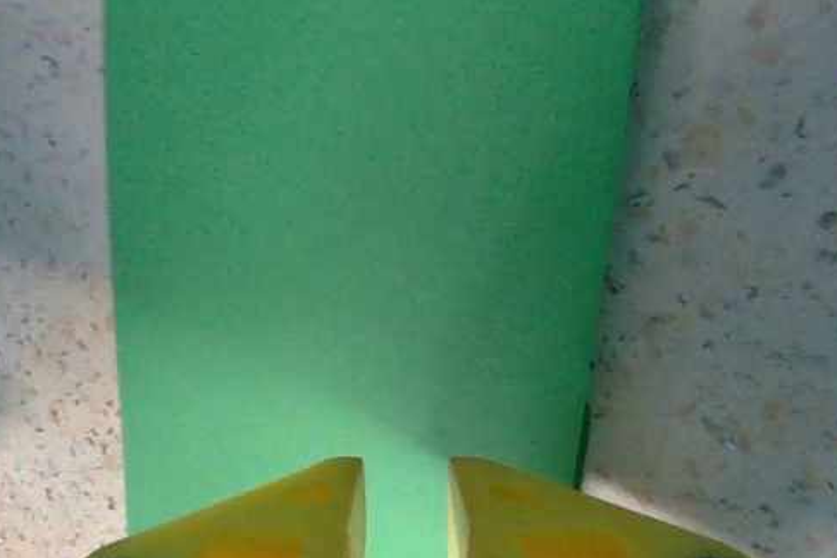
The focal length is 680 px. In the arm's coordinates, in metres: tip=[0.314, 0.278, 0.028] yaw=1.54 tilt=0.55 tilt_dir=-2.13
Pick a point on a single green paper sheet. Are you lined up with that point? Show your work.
Single green paper sheet: pixel (378, 131)
Where the gripper would land: (457, 435)
Gap right in the image ≈ -0.014 m
Gap up in the image ≈ 0.049 m
Image right, in the arm's axes = (cos(yaw), sin(yaw)) = (cos(1.54), sin(1.54)) = (0.031, 1.000)
Image up, in the arm's axes = (-sin(yaw), cos(yaw)) = (-1.000, 0.031)
Move = gap right × image right + gap up × image up = -0.014 × (0.031, 1.000) + 0.049 × (-1.000, 0.031) = (-0.049, -0.012) m
Goal = tip + move = (0.314, 0.278) + (-0.049, -0.012) = (0.265, 0.266) m
Distance to move = √((-0.049)² + (-0.012)²) = 0.050 m
Lined up (within 0.02 m)? 0.050 ≥ 0.02, so no
